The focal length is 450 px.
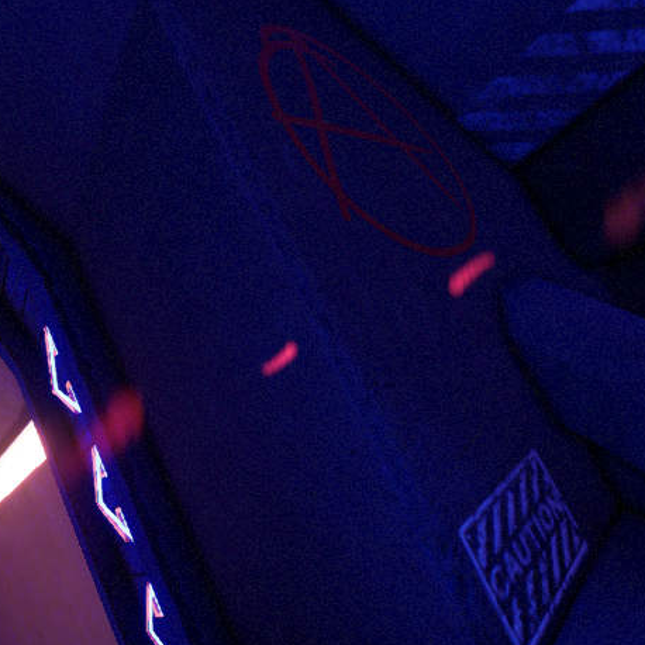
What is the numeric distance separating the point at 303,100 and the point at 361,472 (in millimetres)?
2174

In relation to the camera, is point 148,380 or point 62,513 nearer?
point 148,380

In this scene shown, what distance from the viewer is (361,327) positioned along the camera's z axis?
2.18 meters

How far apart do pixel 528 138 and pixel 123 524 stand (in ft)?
18.2

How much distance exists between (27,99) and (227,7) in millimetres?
1691

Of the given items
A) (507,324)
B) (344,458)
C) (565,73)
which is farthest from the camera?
(565,73)

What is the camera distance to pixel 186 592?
11.8 ft

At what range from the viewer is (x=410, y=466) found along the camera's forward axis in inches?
77.4

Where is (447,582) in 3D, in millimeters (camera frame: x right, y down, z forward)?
(525, 1085, 1841)

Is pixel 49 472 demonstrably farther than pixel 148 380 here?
Yes

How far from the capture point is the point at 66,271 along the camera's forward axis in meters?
4.19

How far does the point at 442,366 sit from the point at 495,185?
90.7 inches

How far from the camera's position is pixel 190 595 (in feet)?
11.8

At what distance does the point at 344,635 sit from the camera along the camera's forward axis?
8.13 feet

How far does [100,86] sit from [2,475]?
11.4 m

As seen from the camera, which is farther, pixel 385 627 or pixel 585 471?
pixel 585 471

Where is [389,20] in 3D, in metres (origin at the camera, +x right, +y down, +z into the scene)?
(0.55, -2.41, 3.57)

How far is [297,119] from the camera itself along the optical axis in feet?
8.68

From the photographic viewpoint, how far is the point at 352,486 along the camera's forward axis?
84.4 inches

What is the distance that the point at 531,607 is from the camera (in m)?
1.99

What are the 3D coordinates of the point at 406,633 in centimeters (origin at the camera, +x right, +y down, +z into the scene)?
(40, 146, 210)

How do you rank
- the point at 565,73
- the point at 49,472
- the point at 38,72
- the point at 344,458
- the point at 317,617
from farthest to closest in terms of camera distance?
the point at 49,472, the point at 565,73, the point at 38,72, the point at 317,617, the point at 344,458

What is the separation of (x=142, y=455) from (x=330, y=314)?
257 centimetres
